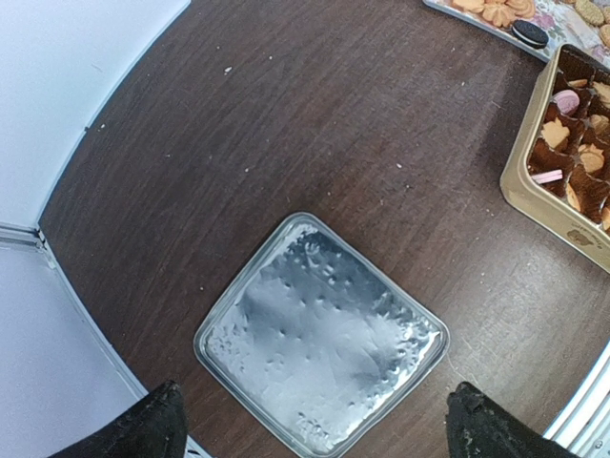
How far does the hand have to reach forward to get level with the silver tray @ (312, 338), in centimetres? 16 centimetres or so.
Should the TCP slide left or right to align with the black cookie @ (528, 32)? Right!
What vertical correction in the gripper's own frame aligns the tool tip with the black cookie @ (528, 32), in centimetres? Shift 19 centimetres up.
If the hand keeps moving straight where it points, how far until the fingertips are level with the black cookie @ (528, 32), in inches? 10 inches.
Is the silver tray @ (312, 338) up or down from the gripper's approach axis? You'd move down.
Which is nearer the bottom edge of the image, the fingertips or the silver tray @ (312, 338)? The fingertips are nearer the bottom of the image than the silver tray @ (312, 338).
